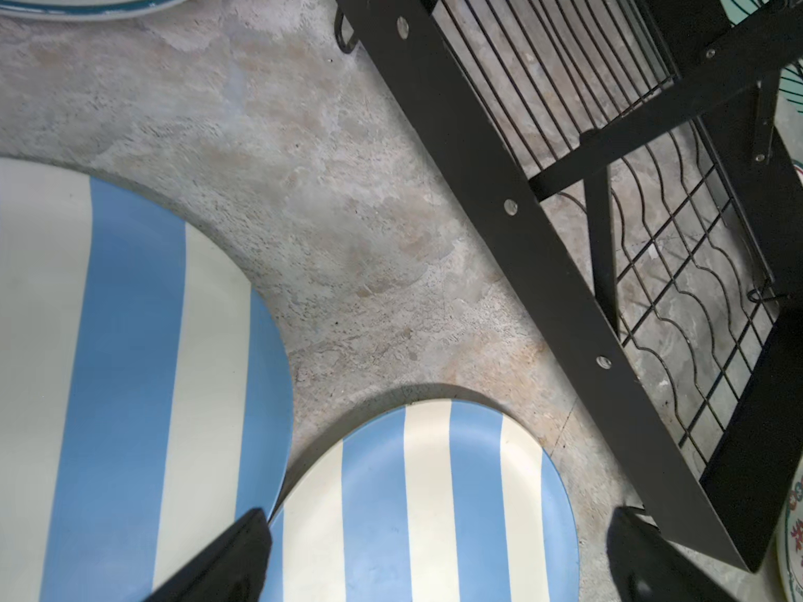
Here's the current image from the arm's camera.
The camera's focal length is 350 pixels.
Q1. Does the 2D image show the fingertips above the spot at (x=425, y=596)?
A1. Yes.

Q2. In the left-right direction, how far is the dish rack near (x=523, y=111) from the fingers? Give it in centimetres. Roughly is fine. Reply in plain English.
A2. Centering the tool tip on the dish rack near (x=523, y=111) calls for a sideways translation of 7 cm right.

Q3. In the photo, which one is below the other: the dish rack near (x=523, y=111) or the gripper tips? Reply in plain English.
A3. In the photo, the gripper tips are below the dish rack near (x=523, y=111).

